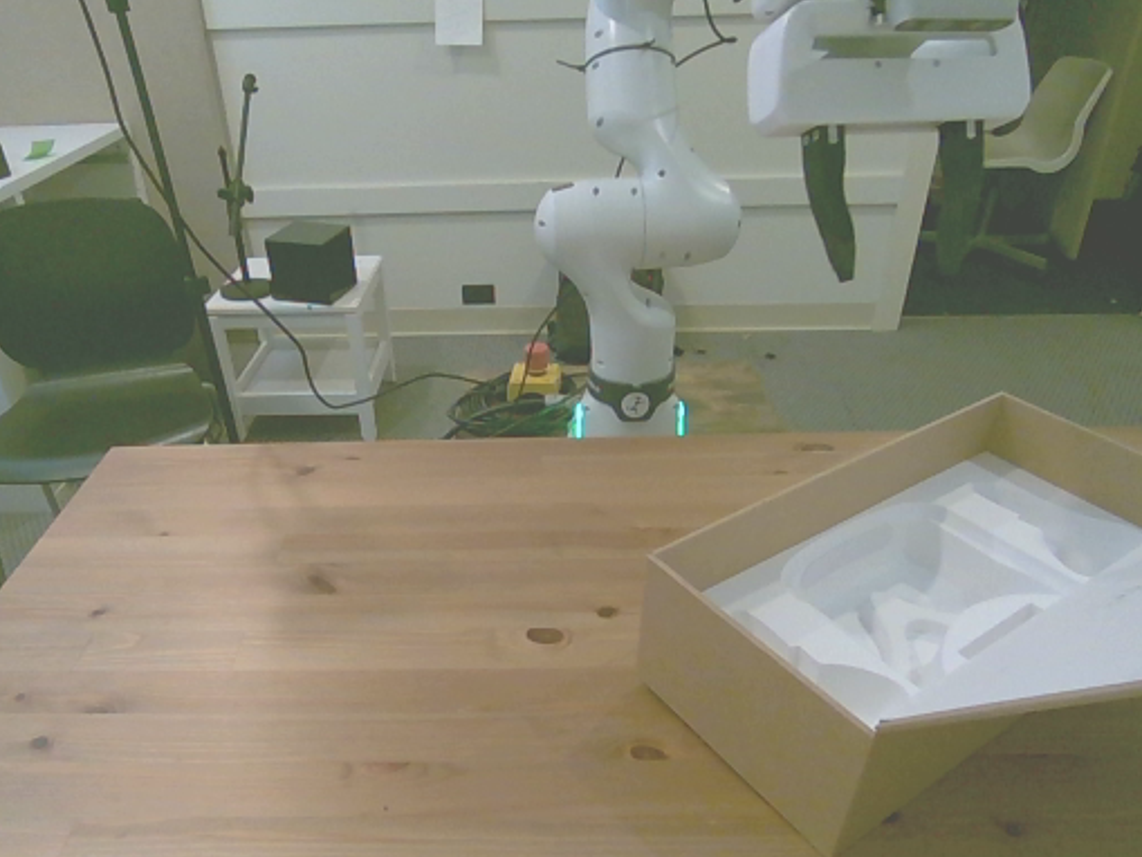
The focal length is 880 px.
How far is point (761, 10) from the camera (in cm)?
58.8
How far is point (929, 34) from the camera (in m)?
0.58
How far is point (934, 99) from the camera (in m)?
0.59
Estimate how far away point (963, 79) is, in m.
0.59
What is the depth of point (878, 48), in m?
0.58
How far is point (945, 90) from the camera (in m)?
0.59
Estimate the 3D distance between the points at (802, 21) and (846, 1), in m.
0.03
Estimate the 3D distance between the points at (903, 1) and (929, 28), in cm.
3.2
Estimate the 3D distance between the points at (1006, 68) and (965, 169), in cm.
6.9
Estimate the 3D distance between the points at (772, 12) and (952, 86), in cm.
13.1
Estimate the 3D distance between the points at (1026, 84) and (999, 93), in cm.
2.2
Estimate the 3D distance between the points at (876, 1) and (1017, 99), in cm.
12.4
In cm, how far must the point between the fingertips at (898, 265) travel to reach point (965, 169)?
7.7
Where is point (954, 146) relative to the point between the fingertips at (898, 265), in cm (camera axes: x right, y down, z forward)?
3.4, -7.9, -1.1
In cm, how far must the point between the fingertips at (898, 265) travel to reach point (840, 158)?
8.8
